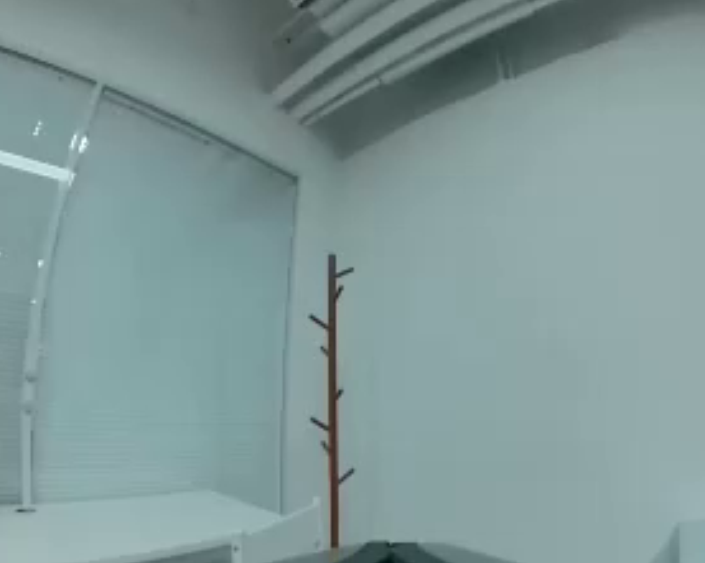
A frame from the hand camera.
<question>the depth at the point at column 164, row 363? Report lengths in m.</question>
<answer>1.37 m.</answer>
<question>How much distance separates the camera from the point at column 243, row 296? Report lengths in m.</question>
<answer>1.69 m.</answer>
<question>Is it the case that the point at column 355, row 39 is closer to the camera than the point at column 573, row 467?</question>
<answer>Nope.</answer>
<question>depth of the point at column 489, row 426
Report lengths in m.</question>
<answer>1.31 m.</answer>
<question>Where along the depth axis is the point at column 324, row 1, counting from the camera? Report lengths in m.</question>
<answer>1.60 m.</answer>
